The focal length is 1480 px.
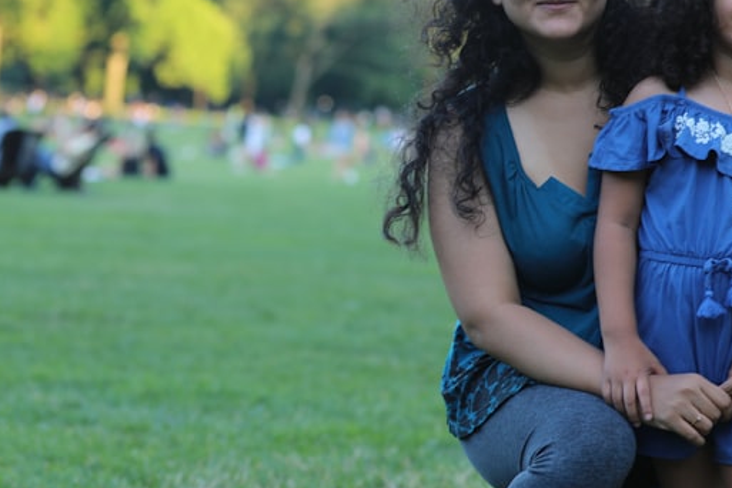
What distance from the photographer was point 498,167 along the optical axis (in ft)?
11.3

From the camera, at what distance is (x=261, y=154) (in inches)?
1574

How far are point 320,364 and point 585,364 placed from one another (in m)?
5.26

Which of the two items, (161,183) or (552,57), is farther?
(161,183)

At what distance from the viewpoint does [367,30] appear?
74.4 meters

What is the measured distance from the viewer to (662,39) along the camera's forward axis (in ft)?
10.8

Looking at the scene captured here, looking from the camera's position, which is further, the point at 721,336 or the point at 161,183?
the point at 161,183

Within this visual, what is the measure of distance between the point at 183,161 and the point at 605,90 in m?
38.9

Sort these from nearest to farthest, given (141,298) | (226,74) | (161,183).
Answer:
(141,298) → (161,183) → (226,74)

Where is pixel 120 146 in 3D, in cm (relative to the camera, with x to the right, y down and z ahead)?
(-518, -207, 3094)

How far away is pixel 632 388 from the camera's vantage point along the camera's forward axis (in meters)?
3.13

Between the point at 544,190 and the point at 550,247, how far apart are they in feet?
0.43

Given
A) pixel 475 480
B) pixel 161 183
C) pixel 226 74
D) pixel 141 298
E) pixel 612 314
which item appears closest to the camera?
pixel 612 314

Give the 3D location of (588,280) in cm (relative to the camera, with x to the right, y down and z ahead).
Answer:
(51, 8, 343)

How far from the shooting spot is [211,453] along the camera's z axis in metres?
5.93

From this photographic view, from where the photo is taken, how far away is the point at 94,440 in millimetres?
6093

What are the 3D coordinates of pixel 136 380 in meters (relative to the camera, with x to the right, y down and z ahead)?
(-1.18, 0.70, 7.55)

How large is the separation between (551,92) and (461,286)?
1.71 feet

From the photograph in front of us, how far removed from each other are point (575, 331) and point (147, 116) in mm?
58837

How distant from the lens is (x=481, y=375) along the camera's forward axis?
354 centimetres

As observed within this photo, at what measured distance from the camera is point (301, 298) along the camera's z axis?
37.9 feet

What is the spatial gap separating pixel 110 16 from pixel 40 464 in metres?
62.2

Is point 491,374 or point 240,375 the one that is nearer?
point 491,374
